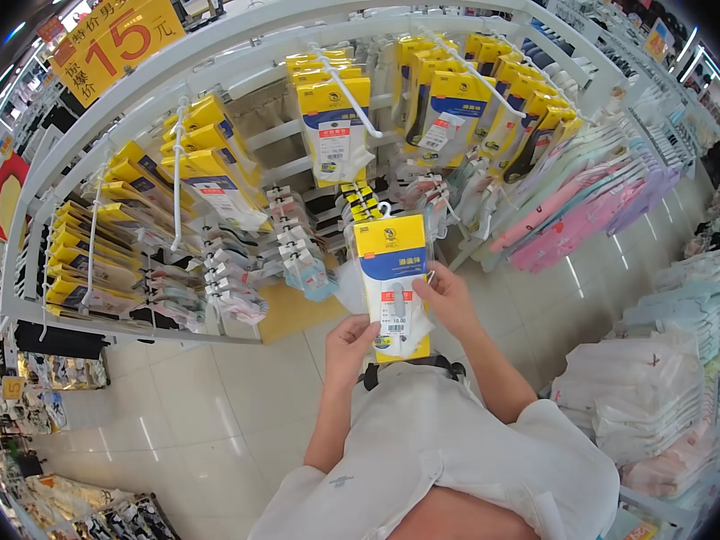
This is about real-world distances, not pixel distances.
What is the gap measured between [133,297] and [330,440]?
0.52 metres

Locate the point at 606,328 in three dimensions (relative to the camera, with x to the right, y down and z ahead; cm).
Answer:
(213.4, 48.2, 163.1)

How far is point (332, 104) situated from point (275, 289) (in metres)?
1.43

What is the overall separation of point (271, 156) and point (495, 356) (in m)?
0.62

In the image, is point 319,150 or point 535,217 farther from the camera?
point 535,217

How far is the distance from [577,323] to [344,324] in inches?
76.40

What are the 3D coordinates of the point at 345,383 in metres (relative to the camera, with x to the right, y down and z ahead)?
(-0.021, 0.171, 0.392)

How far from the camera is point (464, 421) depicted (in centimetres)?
28.9

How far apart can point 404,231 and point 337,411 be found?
29.1cm

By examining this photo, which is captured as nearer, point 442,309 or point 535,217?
point 442,309

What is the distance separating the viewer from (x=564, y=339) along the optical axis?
1455mm

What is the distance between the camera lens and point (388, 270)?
378mm

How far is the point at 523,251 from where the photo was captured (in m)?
0.92

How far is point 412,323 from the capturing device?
40.9 centimetres

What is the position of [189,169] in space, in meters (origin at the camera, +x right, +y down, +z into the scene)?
(-0.222, -0.134, 0.293)

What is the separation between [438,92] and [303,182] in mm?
519

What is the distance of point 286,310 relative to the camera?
1591 millimetres

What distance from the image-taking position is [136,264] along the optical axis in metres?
0.49

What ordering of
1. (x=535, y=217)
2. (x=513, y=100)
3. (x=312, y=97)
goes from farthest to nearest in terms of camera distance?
(x=535, y=217) > (x=513, y=100) > (x=312, y=97)

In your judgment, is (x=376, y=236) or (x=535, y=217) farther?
(x=535, y=217)

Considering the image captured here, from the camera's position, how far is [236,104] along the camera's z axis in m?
0.44

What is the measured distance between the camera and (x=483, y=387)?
0.37m

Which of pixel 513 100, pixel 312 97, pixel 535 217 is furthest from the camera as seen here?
pixel 535 217
